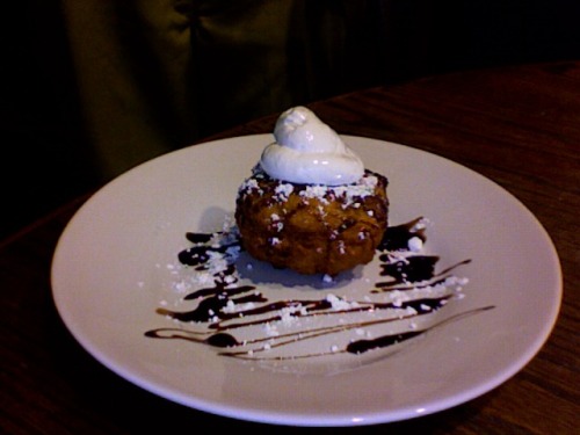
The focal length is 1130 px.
### How far is the fried dessert at (311, 201) from where the picture was taken? A rough figure will do. Write numbers in words.
Fifty-eight centimetres

### Camera distance of the whipped cream dollop at (309, 152)? A rough figure will do. Write numbers in words.
Fifty-eight centimetres

### Give an estimate of the distance between the spot at pixel (316, 189) and the spot at pixel (140, 237). A rough figure will do. Write numbers in words.
Nine centimetres

### Give me the range from the camera to the spot at pixel (316, 189). A rough figure will do. Write numbers in words.
Fifty-eight centimetres

### If I'm looking through this camera, how far away is the spot at pixel (140, 237)? A rough figure will do. Write numbers in words.
Fifty-nine centimetres

### distance from camera to the spot at pixel (176, 287)? A rough figure will do. Write numbers in words.
Fifty-seven centimetres

### Looking at this photo, what's the depth of the spot at pixel (484, 317)? A rough figure will do. Write numbers in words.
Fifty-two centimetres

